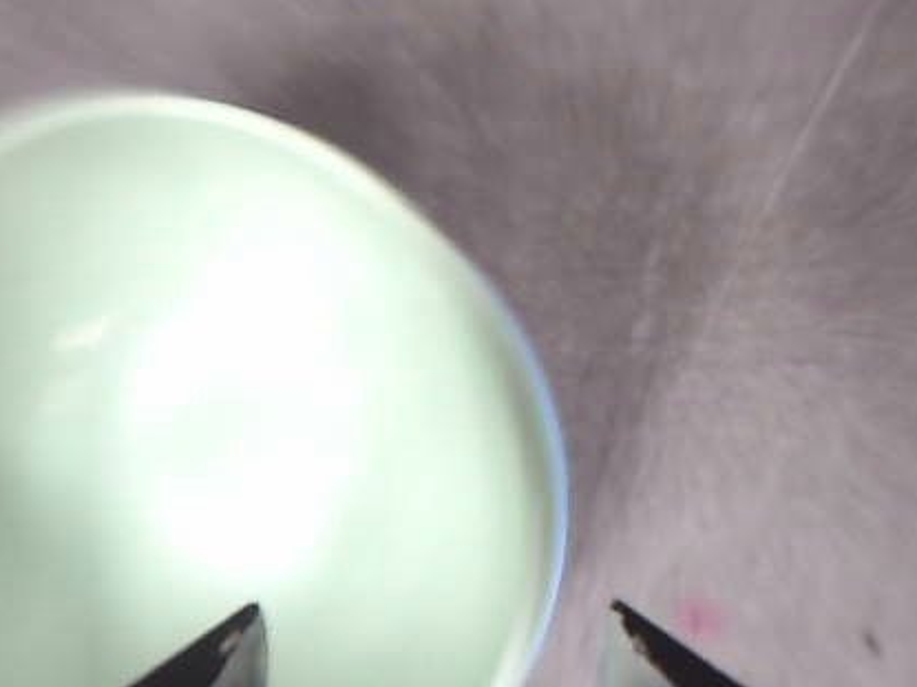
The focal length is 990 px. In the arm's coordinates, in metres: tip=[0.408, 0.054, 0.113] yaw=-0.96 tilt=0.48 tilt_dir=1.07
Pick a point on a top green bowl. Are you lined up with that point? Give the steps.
Top green bowl: at (180, 484)
Where the gripper would land: (488, 597)
Gap right in the picture ~ -0.080 m
Gap up in the picture ~ 0.020 m
Picture right, in the arm's axes = (cos(yaw), sin(yaw)) = (cos(-0.96), sin(-0.96)) = (0.574, -0.819)
Picture up, in the arm's axes = (-sin(yaw), cos(yaw)) = (0.819, 0.574)
Move = gap right * picture right + gap up * picture up = -0.080 * (0.574, -0.819) + 0.020 * (0.819, 0.574) = (-0.030, 0.077) m
New position = tip + move = (0.408, 0.054) + (-0.030, 0.077) = (0.378, 0.131) m
Distance to move = sqrt((-0.030)**2 + 0.077**2) = 0.083 m
Lined up (within 0.02 m)? 0.083 >= 0.02, so no
